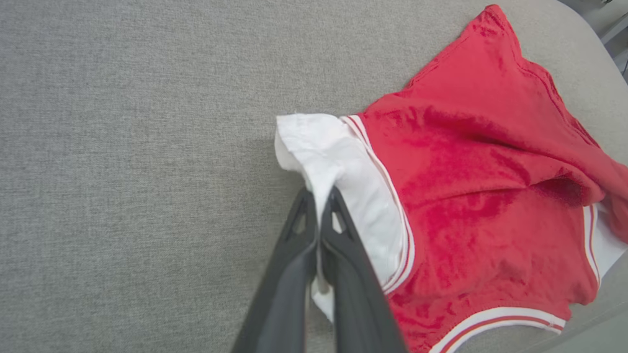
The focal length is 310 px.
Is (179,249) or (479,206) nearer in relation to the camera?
(179,249)

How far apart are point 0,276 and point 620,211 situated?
0.49m

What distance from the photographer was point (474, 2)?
0.39 m

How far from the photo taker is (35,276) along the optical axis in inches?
5.84

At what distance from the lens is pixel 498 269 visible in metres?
0.24

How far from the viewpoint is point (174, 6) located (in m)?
0.22

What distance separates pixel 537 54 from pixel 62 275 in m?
0.54

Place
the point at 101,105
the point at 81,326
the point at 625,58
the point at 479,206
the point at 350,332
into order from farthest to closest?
the point at 625,58 > the point at 479,206 > the point at 101,105 > the point at 81,326 > the point at 350,332

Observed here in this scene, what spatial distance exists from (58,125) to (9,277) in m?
0.09

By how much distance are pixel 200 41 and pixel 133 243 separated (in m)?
0.15

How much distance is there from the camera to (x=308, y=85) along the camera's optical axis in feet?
0.79

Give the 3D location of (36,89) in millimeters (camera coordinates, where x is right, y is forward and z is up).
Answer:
(-167, 172, 52)

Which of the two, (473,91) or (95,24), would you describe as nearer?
(95,24)

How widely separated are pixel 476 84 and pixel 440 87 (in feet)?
0.18

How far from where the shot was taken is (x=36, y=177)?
159mm

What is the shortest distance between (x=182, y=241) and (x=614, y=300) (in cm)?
42.9

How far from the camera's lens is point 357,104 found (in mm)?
250

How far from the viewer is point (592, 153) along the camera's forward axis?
281mm

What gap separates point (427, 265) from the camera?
0.22 m

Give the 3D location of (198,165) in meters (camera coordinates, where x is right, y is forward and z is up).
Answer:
(-0.074, 0.192, 0.007)

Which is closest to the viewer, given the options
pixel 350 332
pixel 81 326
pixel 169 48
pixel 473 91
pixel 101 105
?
pixel 350 332

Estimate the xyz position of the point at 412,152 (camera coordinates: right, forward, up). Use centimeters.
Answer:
(8.0, 24.9, 2.0)

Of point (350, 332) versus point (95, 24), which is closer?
point (350, 332)
